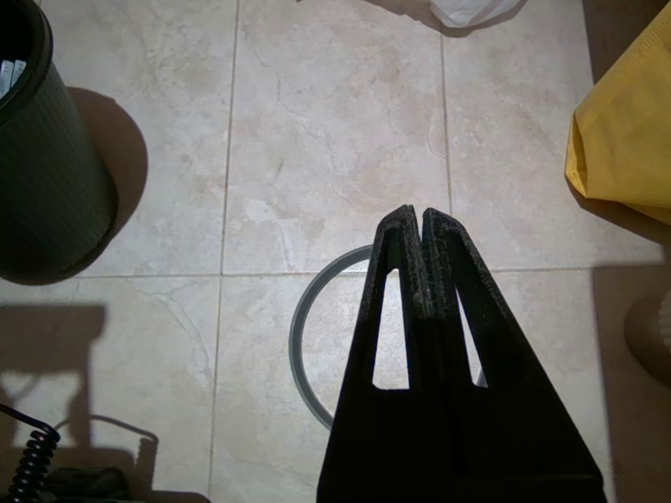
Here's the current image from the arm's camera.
1. what depth is the surface at (609, 106) at
In mm, please. Number only.
582
2. I'm wondering how far the surface at (41, 130) is from the surface at (609, 106). In mm, please. Number only.
602
3. depth check: the surface at (66, 397) vs the surface at (61, 164), which is farther
surface at (66, 397)
4. In terms of distance to the camera, which is greater: the surface at (41, 130) or the surface at (24, 351)?
surface at (24, 351)
5. Judging from the image, how far is the surface at (61, 164) from the surface at (573, 155)? In mm, please. Number only.
617
6. How far away from the viewer does the surface at (102, 450) sit? In mm, please. Number only.
669
7. distance camera the surface at (573, 155)
In mm, please. Number only.
679
